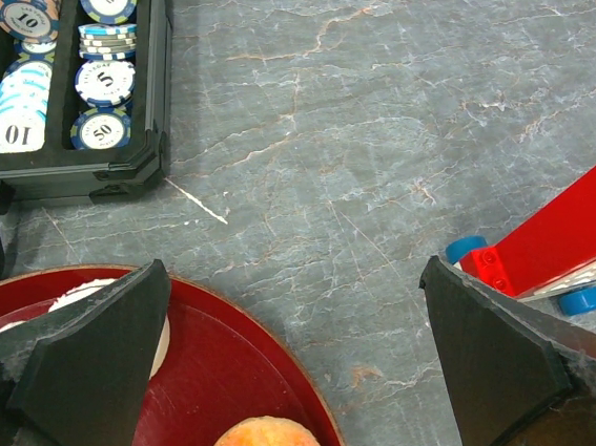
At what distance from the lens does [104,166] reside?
27.3cm

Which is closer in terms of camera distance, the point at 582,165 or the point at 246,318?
the point at 246,318

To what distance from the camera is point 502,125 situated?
364 mm

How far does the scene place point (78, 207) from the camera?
0.32m

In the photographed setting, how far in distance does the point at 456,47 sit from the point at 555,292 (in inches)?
9.17

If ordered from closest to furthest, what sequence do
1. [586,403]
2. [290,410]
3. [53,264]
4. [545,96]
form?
[586,403] < [290,410] < [53,264] < [545,96]

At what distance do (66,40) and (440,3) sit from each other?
1.053 feet

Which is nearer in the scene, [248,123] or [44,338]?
[44,338]

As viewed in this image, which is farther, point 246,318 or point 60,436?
point 246,318

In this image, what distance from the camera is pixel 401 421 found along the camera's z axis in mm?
270

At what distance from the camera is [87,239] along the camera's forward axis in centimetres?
30.7

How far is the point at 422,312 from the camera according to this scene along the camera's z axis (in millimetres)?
298

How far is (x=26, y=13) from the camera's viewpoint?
30.8 centimetres

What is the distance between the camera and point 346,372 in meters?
0.28

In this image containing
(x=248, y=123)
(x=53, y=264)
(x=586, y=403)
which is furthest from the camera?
(x=248, y=123)

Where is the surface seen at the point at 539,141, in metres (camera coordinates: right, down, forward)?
(0.193, -0.066, 0.360)

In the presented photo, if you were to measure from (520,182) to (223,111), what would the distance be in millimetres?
235

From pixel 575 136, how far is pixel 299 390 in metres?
0.30

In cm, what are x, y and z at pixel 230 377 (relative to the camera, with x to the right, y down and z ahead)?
(-4.0, 9.1, 26.9)

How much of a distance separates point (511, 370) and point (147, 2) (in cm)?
34.2

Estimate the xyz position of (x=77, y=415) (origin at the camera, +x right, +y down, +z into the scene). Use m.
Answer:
(-0.043, 0.038, 0.089)

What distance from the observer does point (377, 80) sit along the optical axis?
37.6 centimetres

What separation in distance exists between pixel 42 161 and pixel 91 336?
21.8 centimetres
